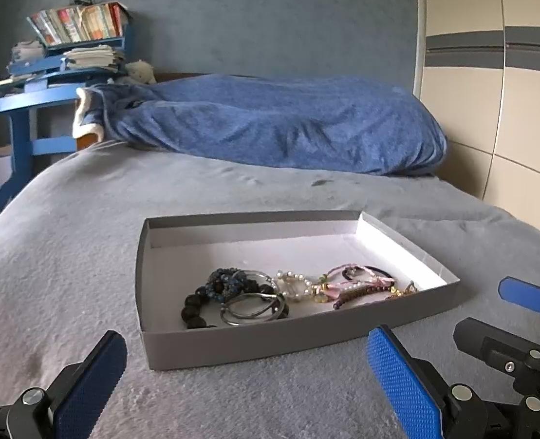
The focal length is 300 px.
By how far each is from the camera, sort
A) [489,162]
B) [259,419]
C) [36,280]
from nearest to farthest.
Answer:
[259,419]
[36,280]
[489,162]

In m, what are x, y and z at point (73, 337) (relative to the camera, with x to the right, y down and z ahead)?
(-0.148, 0.087, 0.178)

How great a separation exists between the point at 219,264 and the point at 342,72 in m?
1.83

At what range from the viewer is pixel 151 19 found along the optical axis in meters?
1.39

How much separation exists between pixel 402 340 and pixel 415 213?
1.482 feet

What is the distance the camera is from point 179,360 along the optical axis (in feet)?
0.55

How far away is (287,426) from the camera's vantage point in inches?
5.62

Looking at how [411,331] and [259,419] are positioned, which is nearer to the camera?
[259,419]

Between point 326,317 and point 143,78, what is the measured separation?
1.66m

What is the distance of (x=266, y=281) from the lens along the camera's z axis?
0.29 meters

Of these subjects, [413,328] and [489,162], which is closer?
[413,328]

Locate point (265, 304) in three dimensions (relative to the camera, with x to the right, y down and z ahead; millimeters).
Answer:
(-3, 73, 250)

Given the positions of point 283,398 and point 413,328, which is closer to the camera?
point 283,398

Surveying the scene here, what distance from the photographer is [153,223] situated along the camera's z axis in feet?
1.04

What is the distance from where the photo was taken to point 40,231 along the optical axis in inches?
12.12

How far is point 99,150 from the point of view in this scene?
0.73 metres

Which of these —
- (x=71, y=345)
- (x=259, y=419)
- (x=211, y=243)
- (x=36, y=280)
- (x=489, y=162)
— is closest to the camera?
(x=259, y=419)

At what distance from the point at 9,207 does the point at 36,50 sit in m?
1.47

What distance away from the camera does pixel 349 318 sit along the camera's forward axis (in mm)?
204

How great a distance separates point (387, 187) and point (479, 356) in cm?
76.8

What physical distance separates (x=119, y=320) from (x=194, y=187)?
0.39m

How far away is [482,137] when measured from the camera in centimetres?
134.7

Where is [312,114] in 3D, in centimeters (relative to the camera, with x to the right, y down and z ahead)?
(16.5, -40.3, 109.3)
